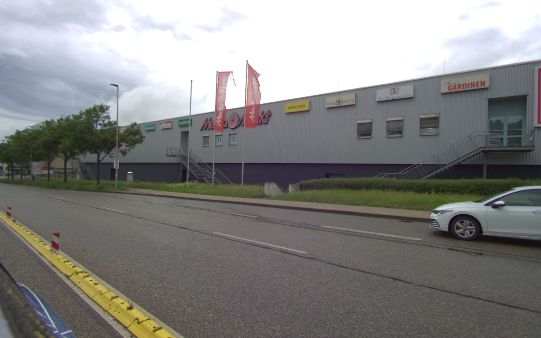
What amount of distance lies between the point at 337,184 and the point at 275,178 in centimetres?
1405

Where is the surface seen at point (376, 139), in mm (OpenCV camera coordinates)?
(9977, -2525, 25561)

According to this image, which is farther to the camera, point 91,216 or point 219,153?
point 219,153

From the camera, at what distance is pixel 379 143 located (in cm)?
2538

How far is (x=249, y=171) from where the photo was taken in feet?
116

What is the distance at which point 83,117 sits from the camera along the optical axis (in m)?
30.6

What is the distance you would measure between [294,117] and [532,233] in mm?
25691

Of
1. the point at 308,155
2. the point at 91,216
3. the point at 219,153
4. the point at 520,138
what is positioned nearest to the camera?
the point at 91,216

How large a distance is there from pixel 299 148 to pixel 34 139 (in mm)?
36886

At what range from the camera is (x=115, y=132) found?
31.3m

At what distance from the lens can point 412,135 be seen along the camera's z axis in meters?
23.7

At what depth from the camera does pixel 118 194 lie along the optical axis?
2503 centimetres

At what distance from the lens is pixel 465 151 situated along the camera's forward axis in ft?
70.4

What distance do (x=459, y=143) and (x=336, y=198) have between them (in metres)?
13.0

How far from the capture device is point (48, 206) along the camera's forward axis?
1345 centimetres

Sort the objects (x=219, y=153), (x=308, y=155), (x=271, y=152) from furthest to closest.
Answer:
(x=219, y=153), (x=271, y=152), (x=308, y=155)

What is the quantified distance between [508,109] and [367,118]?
9998 millimetres

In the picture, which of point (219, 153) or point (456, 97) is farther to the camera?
point (219, 153)

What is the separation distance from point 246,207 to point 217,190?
881 cm

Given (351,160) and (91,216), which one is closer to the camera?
(91,216)

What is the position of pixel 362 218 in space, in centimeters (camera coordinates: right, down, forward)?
(380, 194, 1114)

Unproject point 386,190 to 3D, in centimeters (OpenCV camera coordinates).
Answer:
(735, 134, 1720)

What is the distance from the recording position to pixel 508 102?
2086 centimetres
